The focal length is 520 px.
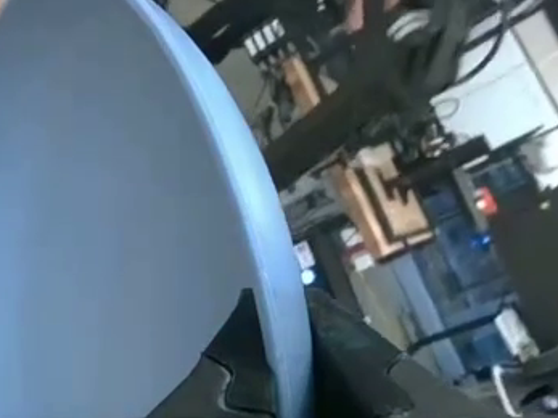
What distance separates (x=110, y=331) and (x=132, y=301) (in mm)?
17

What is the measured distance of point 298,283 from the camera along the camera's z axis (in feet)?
0.269

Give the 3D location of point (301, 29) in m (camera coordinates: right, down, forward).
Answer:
(0.079, -0.656, 1.947)

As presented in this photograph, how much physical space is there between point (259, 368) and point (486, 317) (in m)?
3.880

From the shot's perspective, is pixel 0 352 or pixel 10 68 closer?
pixel 10 68

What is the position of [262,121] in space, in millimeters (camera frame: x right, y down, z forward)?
(-66, -338, 2046)

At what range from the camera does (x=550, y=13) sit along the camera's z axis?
3759 mm

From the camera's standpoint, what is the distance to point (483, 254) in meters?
3.805

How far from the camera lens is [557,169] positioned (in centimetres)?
372.2

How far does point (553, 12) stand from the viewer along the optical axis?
3.754m

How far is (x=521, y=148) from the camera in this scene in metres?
3.652

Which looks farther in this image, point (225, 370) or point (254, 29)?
point (254, 29)

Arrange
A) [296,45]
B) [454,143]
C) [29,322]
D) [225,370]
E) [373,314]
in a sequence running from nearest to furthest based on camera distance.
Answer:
[225,370], [29,322], [296,45], [454,143], [373,314]

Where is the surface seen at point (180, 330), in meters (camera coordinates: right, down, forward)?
(-0.026, 0.032, 0.135)

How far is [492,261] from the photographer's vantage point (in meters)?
3.778

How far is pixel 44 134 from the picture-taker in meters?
0.166

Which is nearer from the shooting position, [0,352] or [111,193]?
[111,193]

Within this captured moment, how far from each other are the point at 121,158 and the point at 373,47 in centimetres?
39.9

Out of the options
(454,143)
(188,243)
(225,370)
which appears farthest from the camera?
(454,143)

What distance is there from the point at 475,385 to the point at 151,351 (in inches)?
155.72

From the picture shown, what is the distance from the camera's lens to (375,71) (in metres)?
0.489

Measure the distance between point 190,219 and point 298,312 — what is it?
5.6 cm

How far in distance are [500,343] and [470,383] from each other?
14.17 inches
